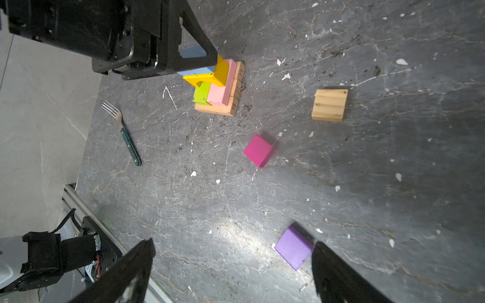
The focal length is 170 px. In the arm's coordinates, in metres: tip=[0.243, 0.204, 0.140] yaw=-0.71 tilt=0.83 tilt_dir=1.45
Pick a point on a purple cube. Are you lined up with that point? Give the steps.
Purple cube: at (292, 246)
Where the gripper would land, going straight down: (286, 215)
Offset right in the picture ≈ 0.008 m
Offset up in the picture ≈ -0.028 m
Picture right, in the arm's axes = (cos(yaw), sin(yaw)) = (cos(-0.71), sin(-0.71)) = (0.758, -0.652)
Picture up, in the arm's axes = (-sin(yaw), cos(yaw)) = (0.652, 0.758)
Move = offset right · picture right + offset up · picture up = 0.008 · (0.758, -0.652) + (-0.028) · (0.652, 0.758) = (-0.012, -0.026) m
Goal = tip + move = (0.243, 0.204) + (-0.012, -0.026) = (0.231, 0.178) m
Length of the move = √((-0.012)² + (-0.026)²) = 0.029 m
Lined up (within 0.02 m)? 0.029 ≥ 0.02, so no
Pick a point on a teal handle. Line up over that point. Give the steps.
Teal handle: at (123, 131)
Where the gripper would land, going straight down: (286, 215)
Offset right in the picture ≈ -0.372 m
Offset up in the picture ≈ 0.158 m
Picture right, in the arm's axes = (cos(yaw), sin(yaw)) = (cos(-0.71), sin(-0.71)) = (0.758, -0.652)
Picture up, in the arm's axes = (-sin(yaw), cos(yaw)) = (0.652, 0.758)
Move = offset right · picture right + offset up · picture up = -0.372 · (0.758, -0.652) + 0.158 · (0.652, 0.758) = (-0.179, 0.362) m
Goal = tip + move = (0.243, 0.204) + (-0.179, 0.362) = (0.064, 0.566) m
Length of the move = √((-0.179)² + 0.362²) = 0.404 m
Already lined up (within 0.02 m)? 0.404 ≥ 0.02, so no
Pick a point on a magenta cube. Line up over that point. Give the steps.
Magenta cube: at (259, 150)
Where the gripper would land, going straight down: (286, 215)
Offset right in the picture ≈ -0.025 m
Offset up in the picture ≈ 0.075 m
Picture right, in the arm's axes = (cos(yaw), sin(yaw)) = (cos(-0.71), sin(-0.71)) = (0.758, -0.652)
Picture up, in the arm's axes = (-sin(yaw), cos(yaw)) = (0.652, 0.758)
Move = offset right · picture right + offset up · picture up = -0.025 · (0.758, -0.652) + 0.075 · (0.652, 0.758) = (0.030, 0.073) m
Goal = tip + move = (0.243, 0.204) + (0.030, 0.073) = (0.273, 0.277) m
Length of the move = √(0.030² + 0.073²) = 0.079 m
Already lined up (within 0.02 m)? 0.079 ≥ 0.02, so no
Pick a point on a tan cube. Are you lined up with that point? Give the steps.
Tan cube: at (329, 105)
Where the gripper would land, going straight down: (286, 215)
Offset right in the picture ≈ 0.057 m
Offset up in the picture ≈ 0.112 m
Picture right, in the arm's axes = (cos(yaw), sin(yaw)) = (cos(-0.71), sin(-0.71)) = (0.758, -0.652)
Picture up, in the arm's axes = (-sin(yaw), cos(yaw)) = (0.652, 0.758)
Move = offset right · picture right + offset up · picture up = 0.057 · (0.758, -0.652) + 0.112 · (0.652, 0.758) = (0.116, 0.048) m
Goal = tip + move = (0.243, 0.204) + (0.116, 0.048) = (0.359, 0.252) m
Length of the move = √(0.116² + 0.048²) = 0.126 m
Lined up (within 0.02 m)? 0.126 ≥ 0.02, so no
